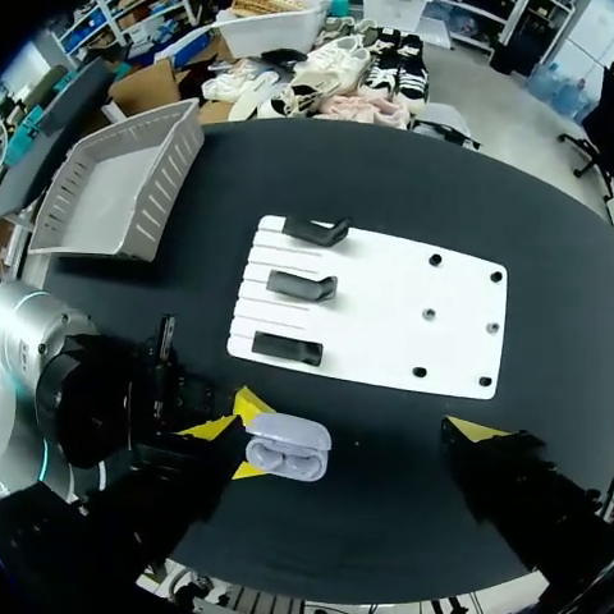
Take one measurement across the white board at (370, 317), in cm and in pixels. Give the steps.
Actual size ≈ 15.9 cm
Edges: (359, 381), (386, 235)
Apparent size = √((386 − 359)² + (381 − 235)²) = 148 px
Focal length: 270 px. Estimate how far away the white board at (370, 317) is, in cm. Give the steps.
Depth = focal length × actual size ÷ apparent size = 270 × 15.9 ÷ 148 = 29.0 cm
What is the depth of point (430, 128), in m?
1.011
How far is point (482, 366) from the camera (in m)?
0.269
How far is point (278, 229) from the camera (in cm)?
28.3
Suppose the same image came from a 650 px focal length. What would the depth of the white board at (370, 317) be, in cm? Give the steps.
Depth = focal length × actual size ÷ apparent size = 650 × 15.9 ÷ 148 = 69.8 cm
